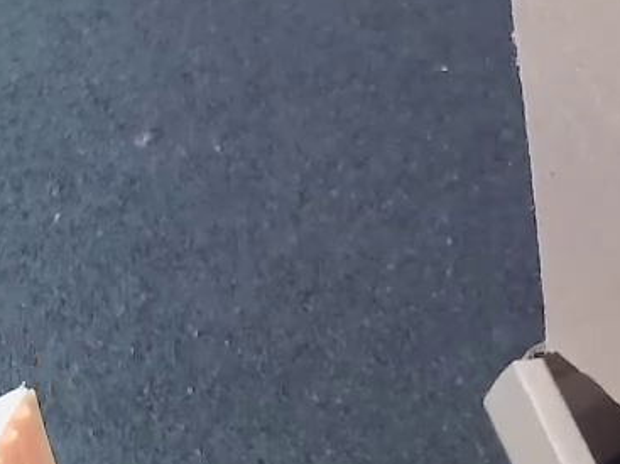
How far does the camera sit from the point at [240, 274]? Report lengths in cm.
Looks like 27.0 centimeters.
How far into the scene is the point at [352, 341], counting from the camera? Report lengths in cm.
Depth: 26.1 centimeters.
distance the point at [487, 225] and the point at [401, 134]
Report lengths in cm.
That's roughly 3.8 centimeters.
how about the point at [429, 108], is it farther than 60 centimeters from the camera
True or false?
false
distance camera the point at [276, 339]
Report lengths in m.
Its depth is about 0.263 meters.
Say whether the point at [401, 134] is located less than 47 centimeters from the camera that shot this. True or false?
true
